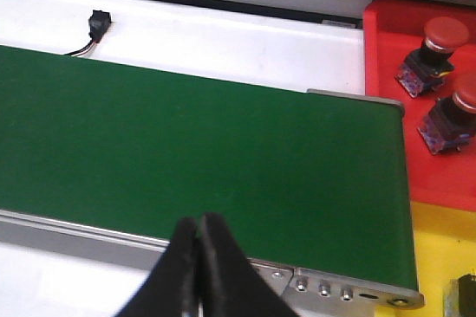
The red tray located at (442, 179) lies ahead of the gripper tips, along the gripper axis, by 24 centimeters.
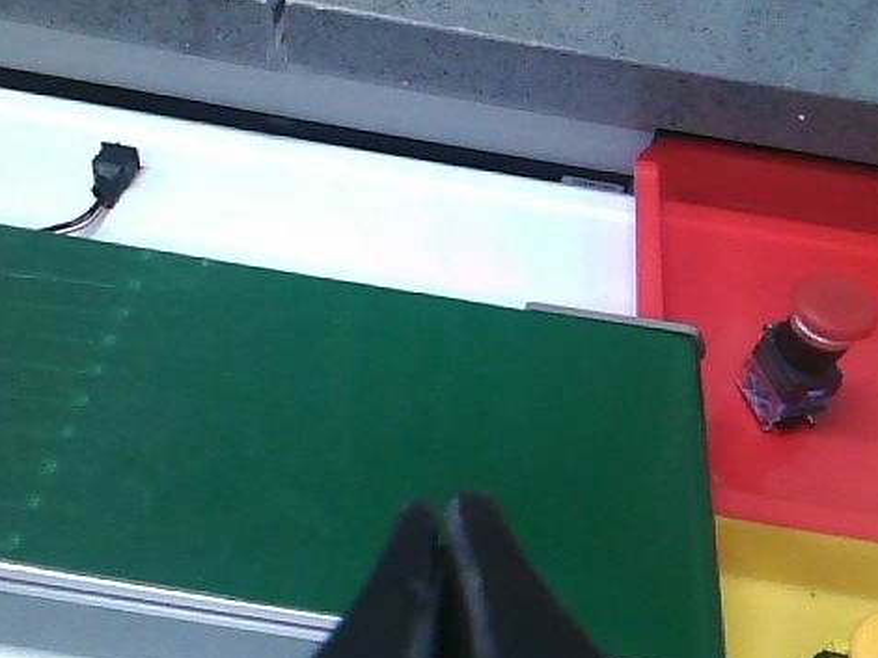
The red-capped button located at (836, 308) lies ahead of the gripper tips, along the gripper axis, by 27 centimeters.
